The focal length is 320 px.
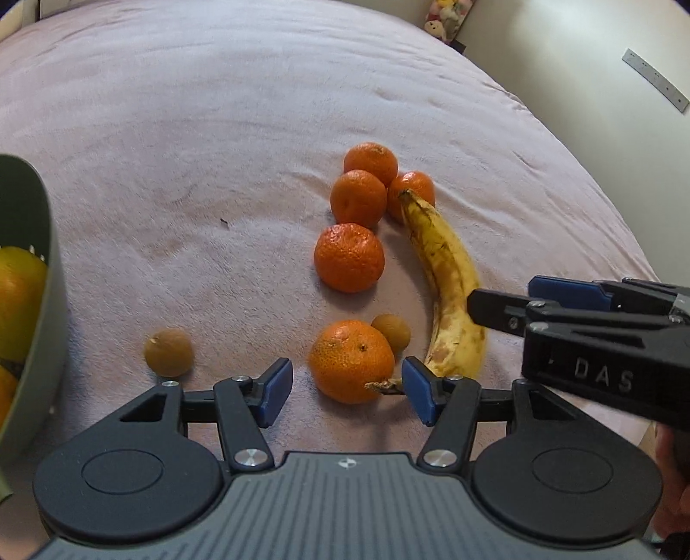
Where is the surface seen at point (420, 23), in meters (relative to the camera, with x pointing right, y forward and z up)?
(0.534, 1.708, 1.936)

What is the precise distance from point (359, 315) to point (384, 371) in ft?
0.180

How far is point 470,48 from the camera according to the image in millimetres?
1656

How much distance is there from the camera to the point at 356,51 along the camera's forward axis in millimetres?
535

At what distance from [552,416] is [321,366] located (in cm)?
11.3

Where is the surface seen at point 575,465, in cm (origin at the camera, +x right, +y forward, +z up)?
(4.9, 4.8, -3.8)

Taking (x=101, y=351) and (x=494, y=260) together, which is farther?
(x=494, y=260)

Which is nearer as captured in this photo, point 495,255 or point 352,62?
point 495,255

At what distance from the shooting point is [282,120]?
1.002 ft

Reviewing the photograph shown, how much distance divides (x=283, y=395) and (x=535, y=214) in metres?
0.390

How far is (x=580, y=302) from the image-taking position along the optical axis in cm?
14.8

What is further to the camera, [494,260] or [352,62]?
[352,62]

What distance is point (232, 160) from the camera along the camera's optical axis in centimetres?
25.3

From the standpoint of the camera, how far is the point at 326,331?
0.567ft

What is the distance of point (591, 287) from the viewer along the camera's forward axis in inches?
5.59

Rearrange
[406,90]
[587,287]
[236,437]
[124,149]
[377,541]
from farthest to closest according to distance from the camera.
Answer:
[406,90]
[124,149]
[587,287]
[236,437]
[377,541]

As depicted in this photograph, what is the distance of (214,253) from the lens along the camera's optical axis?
203 millimetres

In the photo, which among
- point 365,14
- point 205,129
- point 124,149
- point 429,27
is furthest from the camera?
point 429,27

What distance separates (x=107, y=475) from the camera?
0.044 metres

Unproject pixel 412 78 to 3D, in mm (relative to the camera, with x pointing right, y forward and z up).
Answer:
(125, 518, 407)

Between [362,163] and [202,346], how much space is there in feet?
0.606

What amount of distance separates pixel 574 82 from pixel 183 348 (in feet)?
6.415

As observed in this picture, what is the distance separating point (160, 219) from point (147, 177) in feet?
0.172
